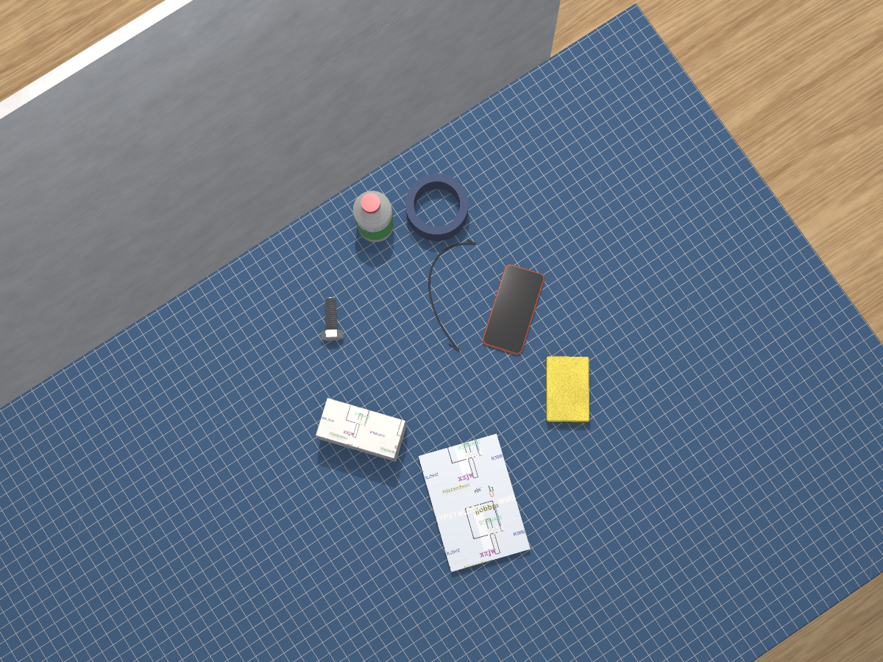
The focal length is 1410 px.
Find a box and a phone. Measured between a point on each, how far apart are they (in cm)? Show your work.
Box: pixel (361, 429), depth ≈ 222.6 cm
Phone: pixel (513, 309), depth ≈ 232.2 cm
Difference across the image ≈ 31.0 cm
Depth difference = 232.2 − 222.6 = 9.6 cm
Total distance = √(difference across the image² + depth difference²) = √(31.0² + 9.6²) = 32.5 cm
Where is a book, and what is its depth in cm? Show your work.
Location: (474, 502)
Edges: (457, 445), (490, 560)
Span in pixels = √((490 − 457)² + (560 − 445)²) = 120 px
Physical span ≈ 19.0 cm
Distance from the camera = focal length × physical span ÷ span in pixels = 1410 × 19.0 ÷ 120 = 223.2 cm
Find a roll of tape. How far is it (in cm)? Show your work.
Location: (433, 184)
Edges: (436, 173), (436, 240)
Span in pixels = 240 − 173 = 67 px
Physical span ≈ 11.0 cm
Distance from the camera = focal length × physical span ÷ span in pixels = 1410 × 11.0 ÷ 67 = 231.5 cm
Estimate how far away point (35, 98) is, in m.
1.876
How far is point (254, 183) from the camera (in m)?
2.714
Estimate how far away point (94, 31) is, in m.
3.249
